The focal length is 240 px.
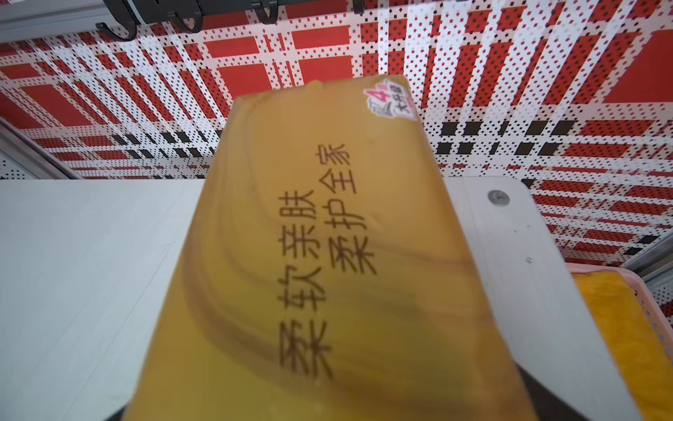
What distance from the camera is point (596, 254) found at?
47.0 centimetres

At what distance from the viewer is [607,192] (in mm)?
368

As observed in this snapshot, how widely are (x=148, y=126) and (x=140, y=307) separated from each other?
1.320 ft

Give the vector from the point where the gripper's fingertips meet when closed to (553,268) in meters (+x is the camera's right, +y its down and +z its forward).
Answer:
(0.107, -0.022, 0.023)

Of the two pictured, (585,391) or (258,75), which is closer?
(585,391)

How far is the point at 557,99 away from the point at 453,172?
0.15 metres

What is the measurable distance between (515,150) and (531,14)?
164 millimetres

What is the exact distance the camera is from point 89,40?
31.6cm

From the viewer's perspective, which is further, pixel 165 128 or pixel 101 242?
pixel 165 128

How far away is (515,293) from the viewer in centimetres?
11.3

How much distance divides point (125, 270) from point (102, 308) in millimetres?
23

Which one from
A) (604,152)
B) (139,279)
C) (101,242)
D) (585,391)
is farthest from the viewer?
(604,152)

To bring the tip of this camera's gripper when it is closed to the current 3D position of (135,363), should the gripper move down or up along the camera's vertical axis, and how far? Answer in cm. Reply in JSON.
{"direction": "down", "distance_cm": 2.5}

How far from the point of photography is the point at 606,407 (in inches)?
3.37

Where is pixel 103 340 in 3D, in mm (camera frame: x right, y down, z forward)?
(-131, 69, 131)

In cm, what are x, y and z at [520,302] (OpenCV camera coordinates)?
(8.6, 4.2, 11.1)

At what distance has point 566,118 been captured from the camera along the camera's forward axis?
305 millimetres

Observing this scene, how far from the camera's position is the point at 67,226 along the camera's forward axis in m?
0.19

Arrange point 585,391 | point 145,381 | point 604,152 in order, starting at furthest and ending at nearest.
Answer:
point 604,152, point 585,391, point 145,381

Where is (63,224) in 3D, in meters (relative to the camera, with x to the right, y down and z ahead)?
(-0.228, 0.014, 0.195)

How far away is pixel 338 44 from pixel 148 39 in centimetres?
24.9

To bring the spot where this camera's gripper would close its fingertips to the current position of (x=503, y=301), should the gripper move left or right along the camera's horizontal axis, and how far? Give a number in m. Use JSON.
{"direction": "right", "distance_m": 0.078}

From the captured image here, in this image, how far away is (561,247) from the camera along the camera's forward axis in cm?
47.2

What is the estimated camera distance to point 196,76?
0.34 metres

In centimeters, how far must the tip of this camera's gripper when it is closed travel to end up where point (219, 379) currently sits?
5.5

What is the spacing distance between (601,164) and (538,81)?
169mm
